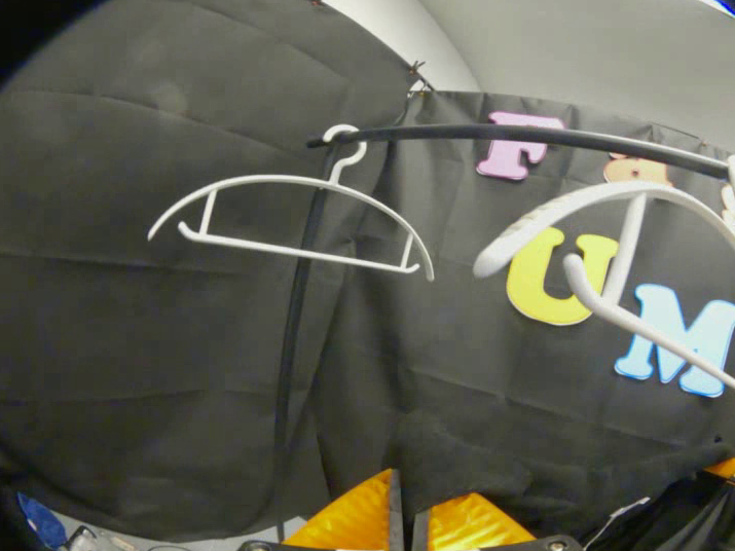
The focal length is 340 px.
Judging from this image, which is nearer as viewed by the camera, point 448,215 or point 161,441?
point 161,441

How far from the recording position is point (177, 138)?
64.0 cm

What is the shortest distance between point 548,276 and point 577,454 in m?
0.63

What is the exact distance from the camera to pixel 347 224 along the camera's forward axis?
3.598ft

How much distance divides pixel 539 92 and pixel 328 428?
3.58 m

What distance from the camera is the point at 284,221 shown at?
2.998 ft

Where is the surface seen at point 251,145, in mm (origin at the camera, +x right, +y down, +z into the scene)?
(-325, -407, 800)

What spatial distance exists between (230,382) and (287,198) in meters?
0.60

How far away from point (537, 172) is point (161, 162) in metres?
1.14

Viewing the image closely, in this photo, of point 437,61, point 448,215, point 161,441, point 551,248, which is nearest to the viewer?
point 161,441

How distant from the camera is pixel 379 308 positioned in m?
1.04

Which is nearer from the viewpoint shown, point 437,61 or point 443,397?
point 443,397

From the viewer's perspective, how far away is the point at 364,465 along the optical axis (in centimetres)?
95.4

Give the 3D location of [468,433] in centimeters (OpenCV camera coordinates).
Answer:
(29.1, 53.2, 83.8)

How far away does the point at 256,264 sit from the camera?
0.86 metres

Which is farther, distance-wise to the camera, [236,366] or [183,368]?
[236,366]

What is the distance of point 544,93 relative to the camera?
244.4 cm

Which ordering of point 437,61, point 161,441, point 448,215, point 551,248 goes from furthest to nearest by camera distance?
point 437,61
point 448,215
point 551,248
point 161,441

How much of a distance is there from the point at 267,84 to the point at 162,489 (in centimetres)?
136.1

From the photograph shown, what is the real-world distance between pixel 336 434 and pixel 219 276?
0.72m

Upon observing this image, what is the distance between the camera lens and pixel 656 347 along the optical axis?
0.64 metres

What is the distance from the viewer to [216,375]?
77.7cm

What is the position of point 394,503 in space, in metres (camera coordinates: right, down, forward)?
(0.007, 0.089, 0.088)
